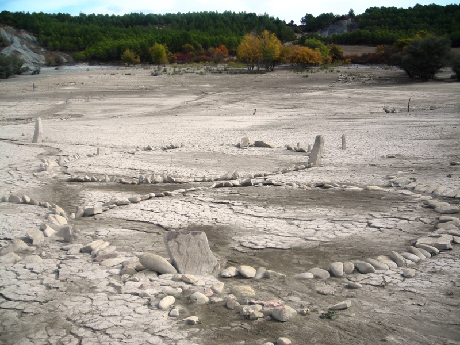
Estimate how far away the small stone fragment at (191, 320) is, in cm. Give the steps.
Opposite edges: (181, 320), (199, 320)
True span: about 14.5 cm
Span in the image = 199 - 181 = 18 px
Focal length: about 460 px
Distance = focal length * true span / span in the image = 460 * 14.5 / 18 = 370.6 cm
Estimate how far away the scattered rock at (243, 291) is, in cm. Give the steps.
Opposite edges: (230, 290), (255, 291)
True span: about 23.4 cm
Span in the image = sqrt((255 - 230)^2 + (291 - 290)^2) = 25 px
Distance = focal length * true span / span in the image = 460 * 23.4 / 25 = 430.6 cm
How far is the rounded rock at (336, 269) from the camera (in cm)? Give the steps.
Opposite edges: (336, 261), (336, 277)
True span: about 16.1 cm
Span in the image = 277 - 261 = 16 px
Distance = focal length * true span / span in the image = 460 * 16.1 / 16 = 462.9 cm
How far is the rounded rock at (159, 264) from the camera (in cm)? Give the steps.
Opposite edges: (137, 256), (177, 271)
True span: about 44.3 cm
Span in the image = sqrt((177 - 137)^2 + (271 - 256)^2) = 43 px
Distance = focal length * true span / span in the image = 460 * 44.3 / 43 = 473.9 cm
